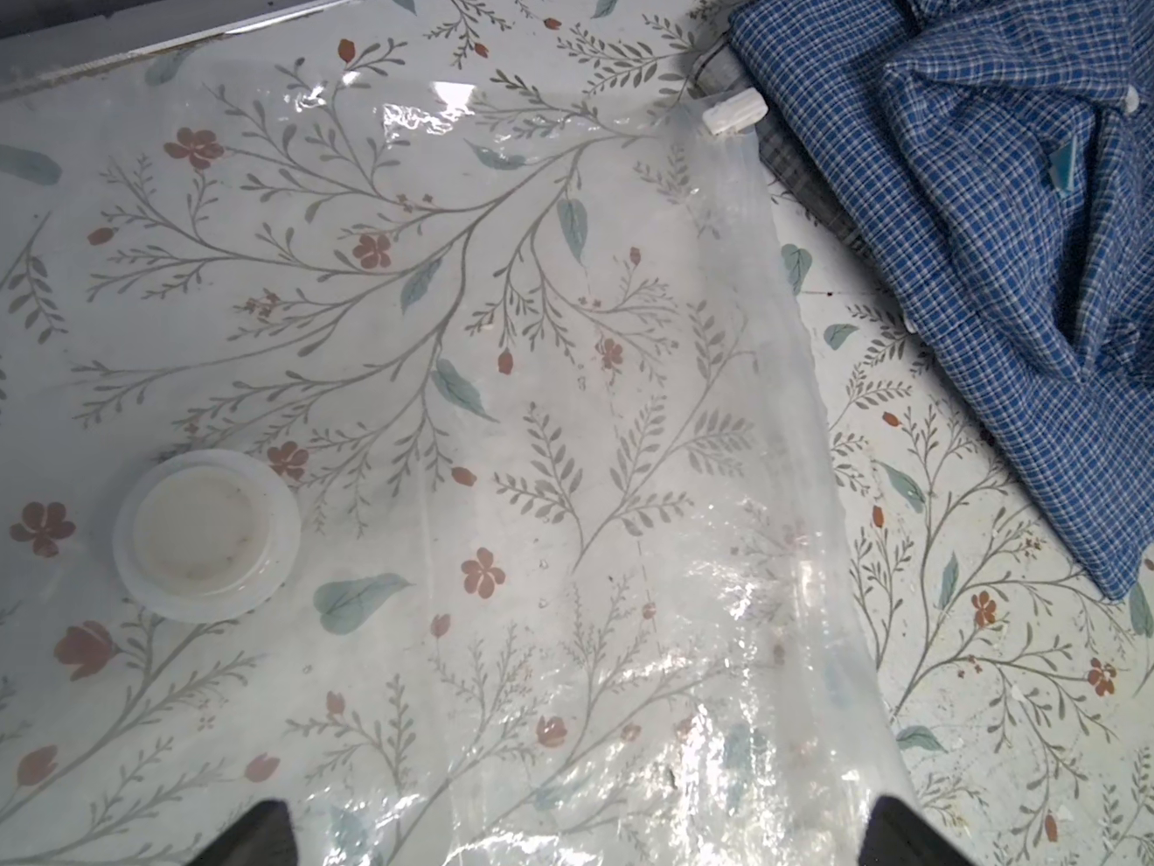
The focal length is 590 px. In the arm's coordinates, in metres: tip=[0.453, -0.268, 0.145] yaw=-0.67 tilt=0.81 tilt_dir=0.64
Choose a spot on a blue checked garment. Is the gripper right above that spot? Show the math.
Blue checked garment: at (1079, 290)
Where the gripper would land: (486, 752)
Gap right in the picture ≈ 0.271 m
Gap up in the picture ≈ 0.191 m
Picture right, in the arm's axes = (cos(yaw), sin(yaw)) = (cos(-0.67), sin(-0.67)) = (0.784, -0.621)
Picture up, in the arm's axes = (-sin(yaw), cos(yaw)) = (0.621, 0.784)
Move = gap right · picture right + gap up · picture up = 0.271 · (0.784, -0.621) + 0.191 · (0.621, 0.784) = (0.331, -0.019) m
Goal = tip + move = (0.453, -0.268) + (0.331, -0.019) = (0.784, -0.287) m
Distance to move = √(0.331² + (-0.019)²) = 0.332 m
Lined up (within 0.02 m)? 0.332 ≥ 0.02, so no
